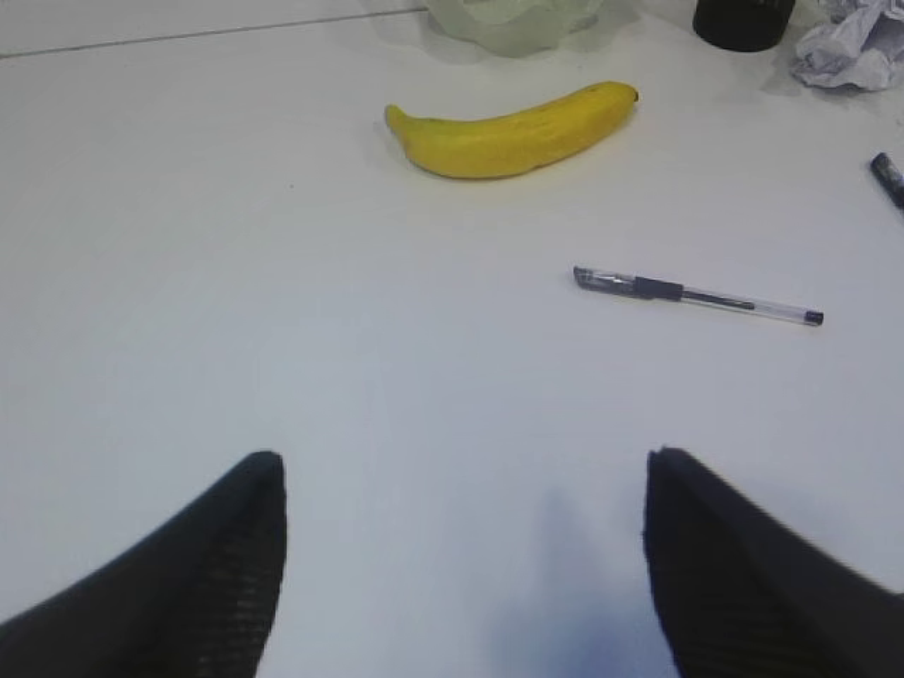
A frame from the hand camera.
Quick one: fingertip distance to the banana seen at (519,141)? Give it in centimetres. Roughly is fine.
40 centimetres

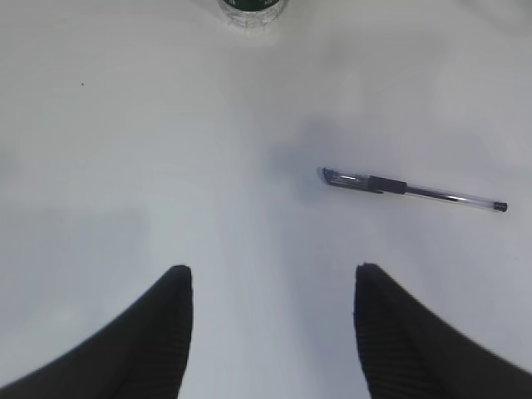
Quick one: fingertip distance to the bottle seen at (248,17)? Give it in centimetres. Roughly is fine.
29 centimetres

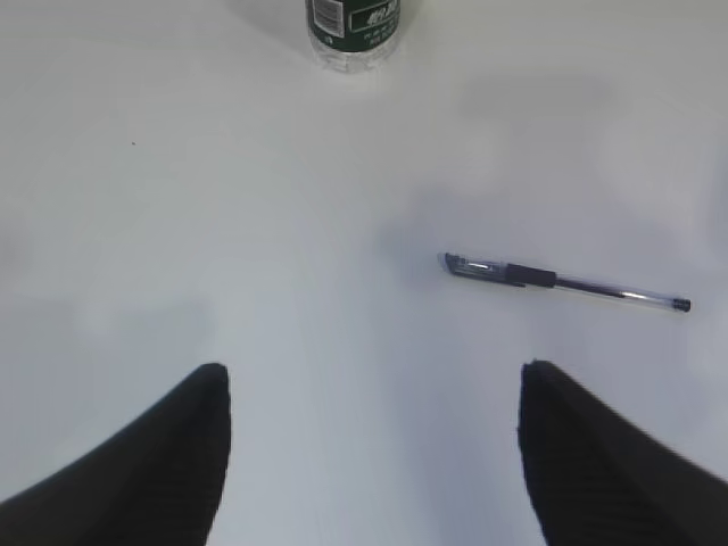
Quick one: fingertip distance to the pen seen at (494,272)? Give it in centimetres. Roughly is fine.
24 centimetres

